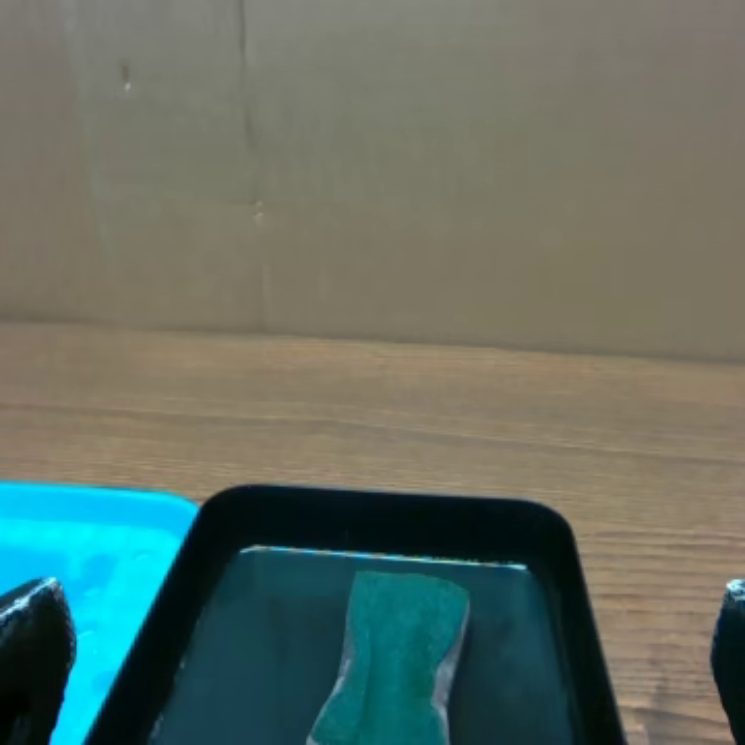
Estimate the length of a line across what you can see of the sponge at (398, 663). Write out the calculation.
True size: about 4.5 cm
Edges: (344, 655), (454, 673)
Size in the image = sqrt((454 - 344)^2 + (673 - 655)^2) = 111 px
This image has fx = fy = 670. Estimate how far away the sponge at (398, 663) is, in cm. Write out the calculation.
Distance from the camera = focal length * true size / size in the image = 670 * 4.5 / 111 = 27.2 cm
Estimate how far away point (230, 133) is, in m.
0.567
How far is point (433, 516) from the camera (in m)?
0.352
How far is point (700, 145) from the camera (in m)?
0.543
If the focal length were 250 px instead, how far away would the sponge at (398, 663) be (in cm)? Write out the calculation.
Distance from the camera = focal length * true size / size in the image = 250 * 4.5 / 111 = 10.1 cm
